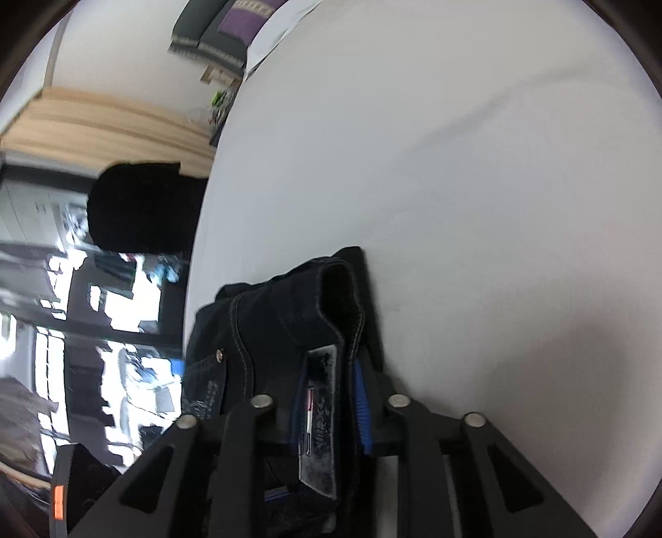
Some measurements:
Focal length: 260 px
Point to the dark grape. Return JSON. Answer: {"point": null}
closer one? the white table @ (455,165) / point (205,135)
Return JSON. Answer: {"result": "white table @ (455,165)"}
